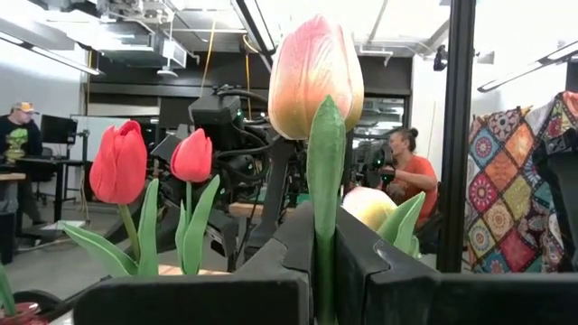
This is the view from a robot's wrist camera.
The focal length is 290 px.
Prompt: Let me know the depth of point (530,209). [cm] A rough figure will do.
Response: That's 240 cm.

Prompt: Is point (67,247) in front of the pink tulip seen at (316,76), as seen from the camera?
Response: No

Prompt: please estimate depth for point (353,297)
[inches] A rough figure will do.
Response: Point (353,297) sits about 3 in away.

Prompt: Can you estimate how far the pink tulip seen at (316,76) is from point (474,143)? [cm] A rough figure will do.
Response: Best guess: 363 cm.

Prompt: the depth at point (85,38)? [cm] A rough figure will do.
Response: Somewhere near 385 cm.

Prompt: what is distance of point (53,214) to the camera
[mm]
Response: It's 3681 mm away.

